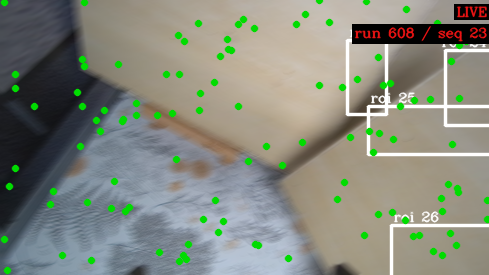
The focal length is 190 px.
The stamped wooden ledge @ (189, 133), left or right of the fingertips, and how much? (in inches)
3.3 inches to the left.
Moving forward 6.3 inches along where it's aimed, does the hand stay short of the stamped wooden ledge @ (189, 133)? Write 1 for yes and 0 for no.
1
